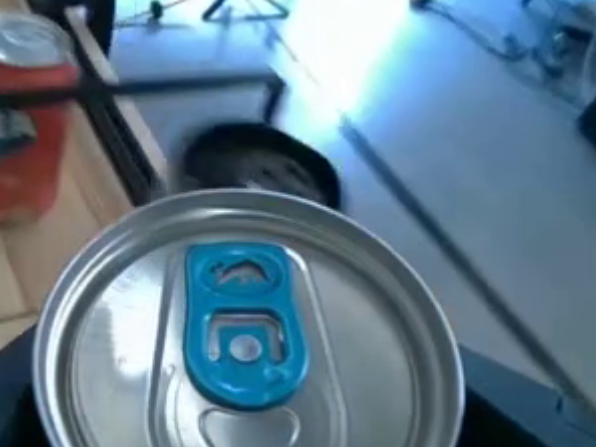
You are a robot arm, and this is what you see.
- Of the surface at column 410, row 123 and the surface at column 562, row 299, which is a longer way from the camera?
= surface at column 410, row 123
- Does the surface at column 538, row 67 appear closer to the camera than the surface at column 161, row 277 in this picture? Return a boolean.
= false
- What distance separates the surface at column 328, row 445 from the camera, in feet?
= 0.3
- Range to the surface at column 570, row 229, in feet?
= 7.5
